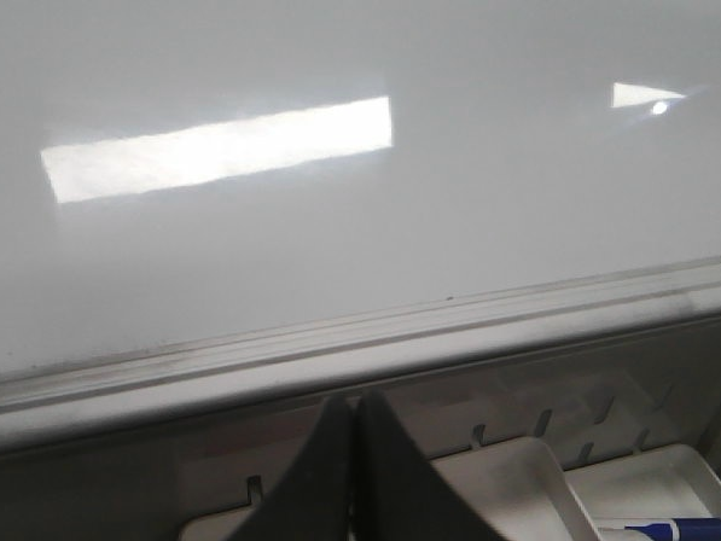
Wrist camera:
Q: how far to the white tray @ column 643, row 508 from the fingertips
Measure in centimetres. A rough figure will do.
A: ~34 centimeters
Q: how far to the blue-capped marker @ column 673, row 531 from the fingertips
Measure in centimetres. A rough figure will do.
A: ~33 centimeters
